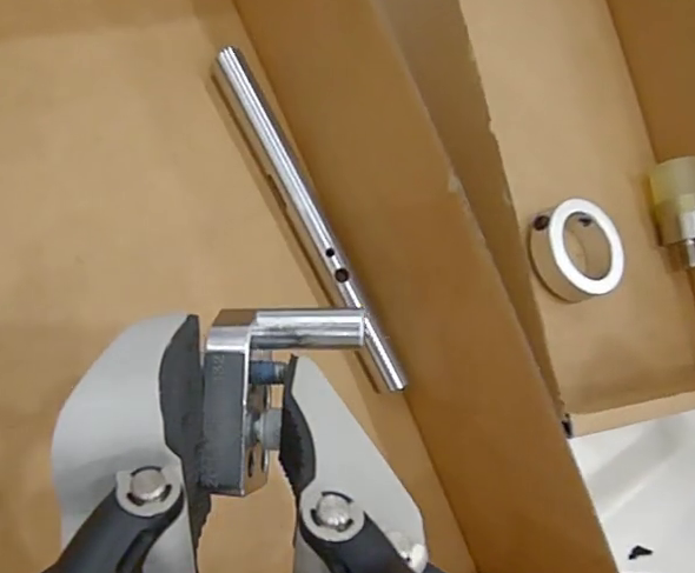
Estimate the distance between the camera and the shiny L-shaped metal bracket at pixel (285, 338). Answer in centimeters.
Answer:
Roughly 13.4 centimeters.
Estimate the distance between the camera and the surface at (348, 465). Answer in centimeters.
Answer:
Roughly 10.0 centimeters.
Estimate the distance between the camera and the long metal rod at pixel (290, 180). Answer in centimeters.
Answer:
Roughly 23.1 centimeters.
Estimate the distance between the camera and the surface at (79, 105). Answer in centimeters.
Answer:
Roughly 20.5 centimeters.
Estimate the distance between the camera and the surface at (598, 199). Answer in centimeters.
Answer:
Roughly 34.2 centimeters.
Estimate the distance between the camera and the surface at (100, 475). Answer in centimeters.
Answer:
Roughly 8.8 centimeters.
The surface at (371, 205) — depth? Answer in centimeters.
Answer:
Roughly 23.0 centimeters.
